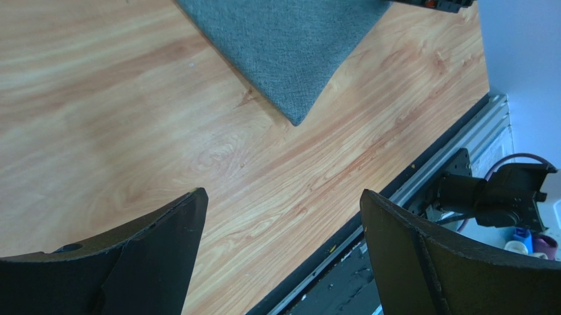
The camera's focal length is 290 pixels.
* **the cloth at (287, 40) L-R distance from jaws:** Right: 2mm.
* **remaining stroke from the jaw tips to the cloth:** 205mm.
